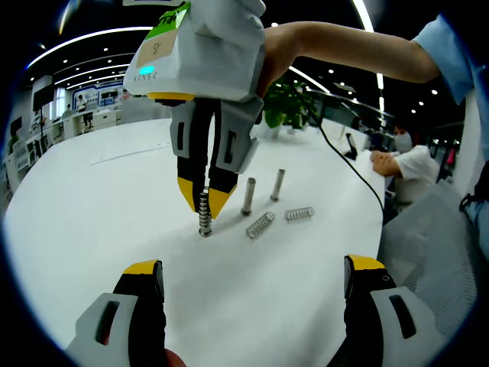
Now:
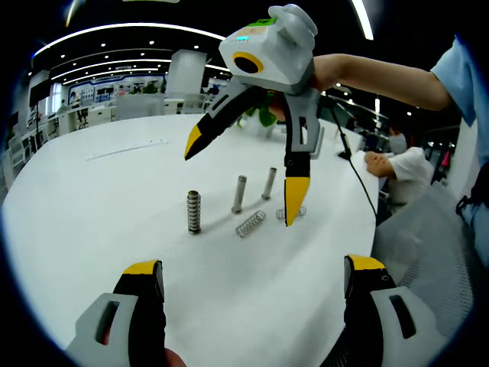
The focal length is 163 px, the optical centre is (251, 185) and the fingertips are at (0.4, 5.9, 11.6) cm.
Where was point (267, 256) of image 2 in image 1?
[276, 256]
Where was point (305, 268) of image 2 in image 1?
[313, 268]
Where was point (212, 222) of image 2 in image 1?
[222, 224]
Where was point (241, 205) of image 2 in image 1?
[250, 206]
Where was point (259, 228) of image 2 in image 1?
[268, 229]
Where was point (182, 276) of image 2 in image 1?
[190, 277]
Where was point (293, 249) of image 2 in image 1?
[302, 250]
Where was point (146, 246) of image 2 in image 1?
[154, 248]
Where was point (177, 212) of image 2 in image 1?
[187, 214]
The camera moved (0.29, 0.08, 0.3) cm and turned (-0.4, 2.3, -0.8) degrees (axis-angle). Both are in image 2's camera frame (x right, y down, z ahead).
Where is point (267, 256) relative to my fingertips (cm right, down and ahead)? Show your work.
Same point in image 1: (276, 256)
Lens distortion: small
With the camera's turn undone = (276, 256) rotated by (0.4, -2.3, 0.8) degrees = (268, 255)
Disparity in x = 268 - 267 = 1 px, too small to triangulate
Estimated depth ≈ 18.5 cm
Right of the camera ≈ 1.9 cm
Down from the camera ≈ 8.6 cm
Offset = (right, down, depth) - fingertips = (1.9, 8.6, 18.5) - (0.4, 5.9, 11.6) = (1.5, 2.7, 6.9) cm
Between the fingers? no
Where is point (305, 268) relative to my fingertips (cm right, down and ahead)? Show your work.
Same point in image 1: (313, 268)
Lens distortion: too large to triangulate
Estimated depth ≈ 17.5 cm
Right of the camera ≈ 6.7 cm
Down from the camera ≈ 10.3 cm
Offset = (right, down, depth) - fingertips = (6.7, 10.3, 17.5) - (0.4, 5.9, 11.6) = (6.3, 4.4, 5.9) cm
Between the fingers? no
